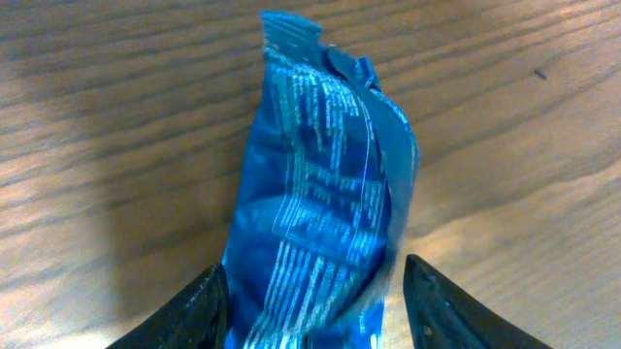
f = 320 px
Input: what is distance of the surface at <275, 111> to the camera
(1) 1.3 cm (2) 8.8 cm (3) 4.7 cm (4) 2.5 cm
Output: 2
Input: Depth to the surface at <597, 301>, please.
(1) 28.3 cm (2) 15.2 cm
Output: 2
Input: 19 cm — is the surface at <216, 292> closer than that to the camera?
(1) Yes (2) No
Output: 1
